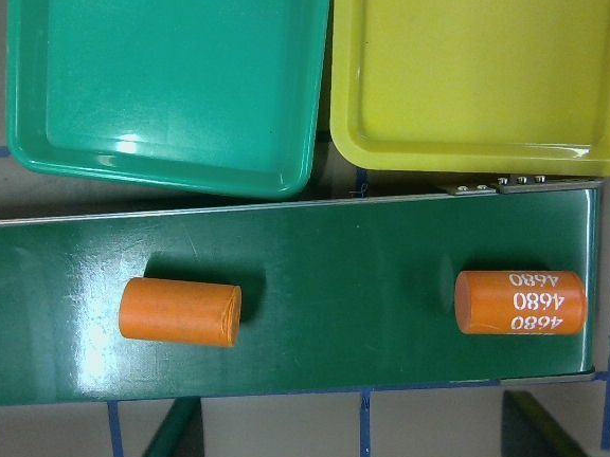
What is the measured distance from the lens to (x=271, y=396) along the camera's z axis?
18.49 inches

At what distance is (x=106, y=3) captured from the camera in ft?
1.33

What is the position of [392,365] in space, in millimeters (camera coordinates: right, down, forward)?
(69, 108, 388)

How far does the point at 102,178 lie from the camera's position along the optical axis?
0.41m

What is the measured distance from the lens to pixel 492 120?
41.7cm

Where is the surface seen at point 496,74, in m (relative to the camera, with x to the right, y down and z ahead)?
(0.160, -0.129, 0.410)

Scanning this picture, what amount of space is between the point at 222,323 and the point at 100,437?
0.785ft

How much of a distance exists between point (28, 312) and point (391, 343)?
11.10 inches

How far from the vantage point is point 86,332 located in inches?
15.19

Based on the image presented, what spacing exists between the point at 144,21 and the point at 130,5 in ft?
0.05

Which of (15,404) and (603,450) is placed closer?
(15,404)

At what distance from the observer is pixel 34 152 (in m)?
0.41

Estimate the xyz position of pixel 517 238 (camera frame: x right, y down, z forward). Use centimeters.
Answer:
(16.1, 0.8, 37.1)

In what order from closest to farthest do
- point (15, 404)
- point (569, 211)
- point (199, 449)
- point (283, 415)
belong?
point (199, 449)
point (569, 211)
point (15, 404)
point (283, 415)

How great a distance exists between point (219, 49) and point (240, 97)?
0.04m

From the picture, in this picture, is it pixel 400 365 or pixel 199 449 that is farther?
pixel 400 365

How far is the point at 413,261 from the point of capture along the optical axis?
37.4 cm

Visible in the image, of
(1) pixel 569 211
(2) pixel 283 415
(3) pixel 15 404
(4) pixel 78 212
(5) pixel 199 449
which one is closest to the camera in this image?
(5) pixel 199 449

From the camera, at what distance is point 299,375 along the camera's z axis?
390 mm

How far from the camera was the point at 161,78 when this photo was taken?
415 mm

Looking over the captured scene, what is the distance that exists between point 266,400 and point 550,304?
10.58 inches

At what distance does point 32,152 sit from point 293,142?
0.22 m

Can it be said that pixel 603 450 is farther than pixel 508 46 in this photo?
Yes
